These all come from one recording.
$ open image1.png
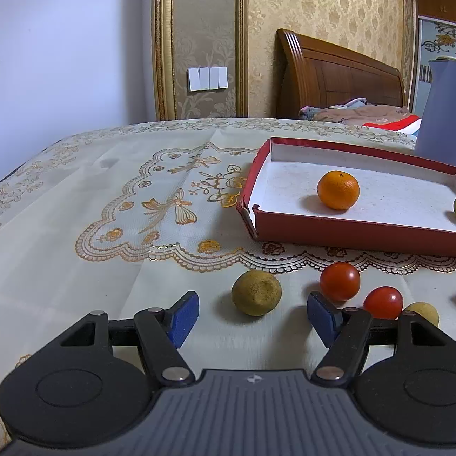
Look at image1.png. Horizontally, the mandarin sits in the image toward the right.
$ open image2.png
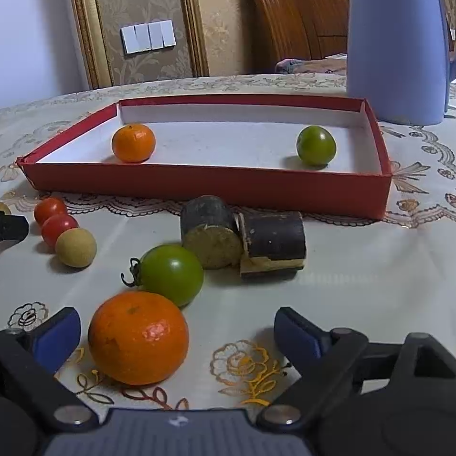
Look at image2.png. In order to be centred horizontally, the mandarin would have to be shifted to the right.
